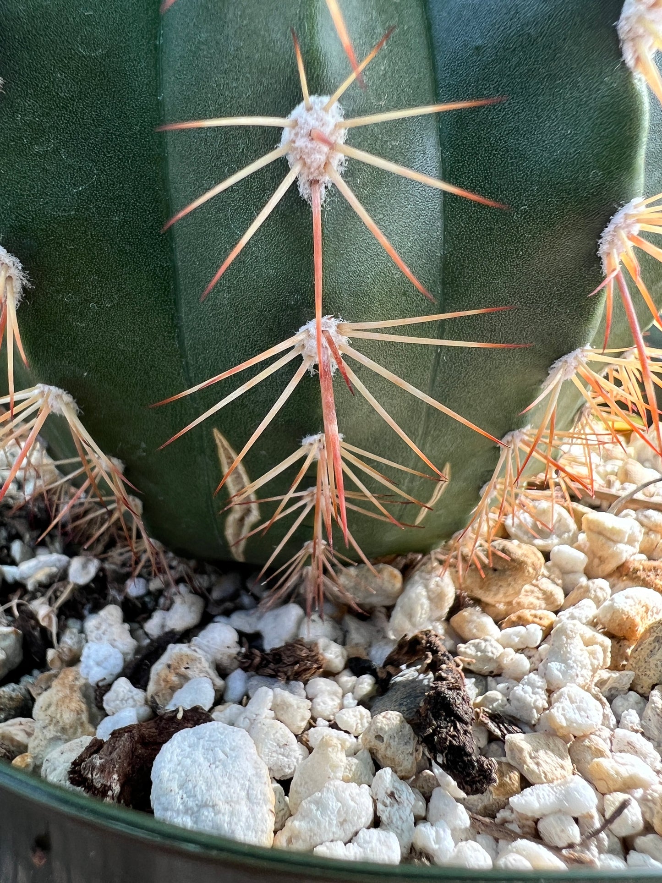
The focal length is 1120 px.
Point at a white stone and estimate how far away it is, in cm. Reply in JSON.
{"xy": [215, 784], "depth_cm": 10.3}
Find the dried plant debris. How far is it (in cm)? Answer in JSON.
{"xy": [445, 713], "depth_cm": 11.0}
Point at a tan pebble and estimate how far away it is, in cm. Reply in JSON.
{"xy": [504, 572], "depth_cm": 13.5}
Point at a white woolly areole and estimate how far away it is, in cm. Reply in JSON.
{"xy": [314, 146], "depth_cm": 9.3}
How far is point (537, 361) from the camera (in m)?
0.111
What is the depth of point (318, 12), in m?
0.093
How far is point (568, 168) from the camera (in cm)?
10.1
